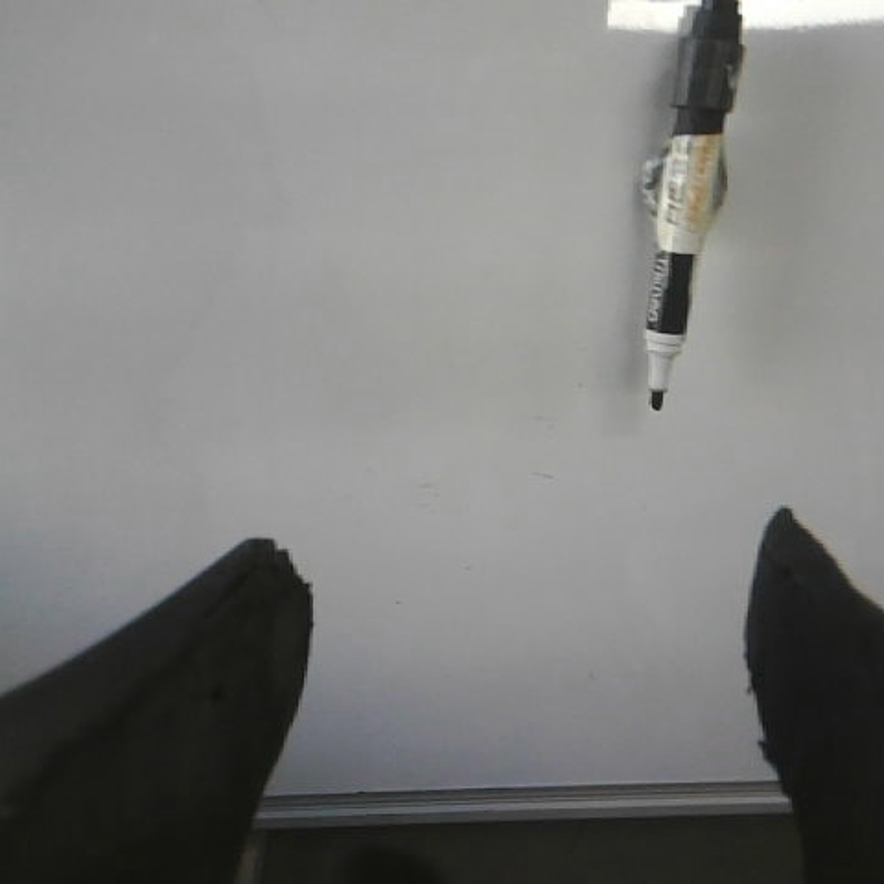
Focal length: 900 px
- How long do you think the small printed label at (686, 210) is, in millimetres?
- 37 mm.
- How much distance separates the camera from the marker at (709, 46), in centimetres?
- 28.4 cm.
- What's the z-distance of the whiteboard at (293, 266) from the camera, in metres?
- 0.334 m.
